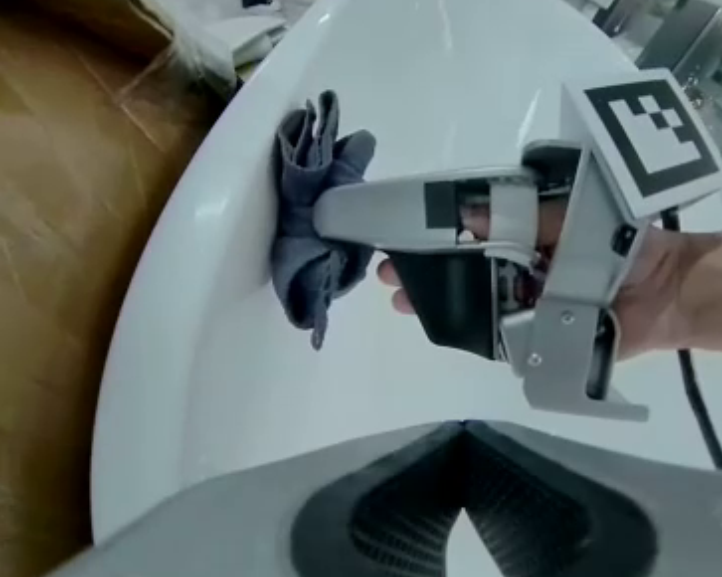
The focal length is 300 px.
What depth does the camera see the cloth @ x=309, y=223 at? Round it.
6 inches

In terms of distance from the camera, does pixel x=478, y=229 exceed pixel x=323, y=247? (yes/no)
no

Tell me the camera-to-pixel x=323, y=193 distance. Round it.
6 inches

